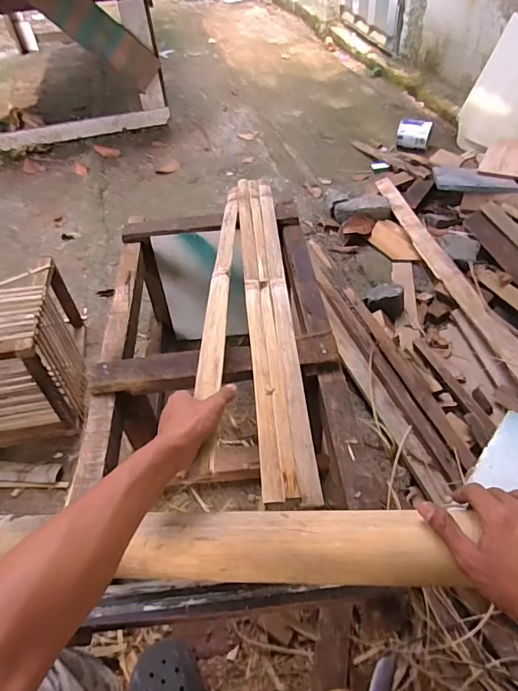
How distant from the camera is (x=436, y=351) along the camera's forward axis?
1.155 m

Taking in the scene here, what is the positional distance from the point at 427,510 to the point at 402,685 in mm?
503

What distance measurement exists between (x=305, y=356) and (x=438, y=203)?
3.738ft

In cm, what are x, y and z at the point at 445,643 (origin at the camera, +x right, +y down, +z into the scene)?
(29.8, 47.7, 71.1)

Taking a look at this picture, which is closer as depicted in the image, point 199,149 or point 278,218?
point 278,218

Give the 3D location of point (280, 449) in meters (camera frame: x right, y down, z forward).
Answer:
(0.029, 0.141, 0.604)

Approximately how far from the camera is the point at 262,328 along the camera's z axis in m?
0.763

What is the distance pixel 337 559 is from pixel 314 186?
159.9 centimetres

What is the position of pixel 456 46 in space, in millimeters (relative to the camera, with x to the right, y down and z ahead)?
(867, -1313, 1950)

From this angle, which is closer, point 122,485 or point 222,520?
point 122,485

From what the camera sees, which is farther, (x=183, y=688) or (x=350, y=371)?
(x=350, y=371)

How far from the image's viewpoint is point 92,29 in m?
1.920

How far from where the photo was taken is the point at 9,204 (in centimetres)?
188.8

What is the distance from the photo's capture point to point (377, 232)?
4.934 feet

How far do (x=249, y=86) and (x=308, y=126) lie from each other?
0.638 meters

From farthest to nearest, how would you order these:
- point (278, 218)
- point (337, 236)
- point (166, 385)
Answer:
point (337, 236) > point (278, 218) > point (166, 385)

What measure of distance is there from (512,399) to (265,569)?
30.87 inches

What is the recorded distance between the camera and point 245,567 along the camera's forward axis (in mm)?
455

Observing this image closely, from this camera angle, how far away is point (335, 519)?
45.6 centimetres

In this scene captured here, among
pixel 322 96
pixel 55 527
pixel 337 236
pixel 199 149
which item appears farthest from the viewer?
pixel 322 96

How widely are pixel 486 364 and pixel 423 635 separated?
619 mm

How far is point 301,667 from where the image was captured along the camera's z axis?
75.9cm

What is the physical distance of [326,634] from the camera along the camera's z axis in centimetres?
75.3
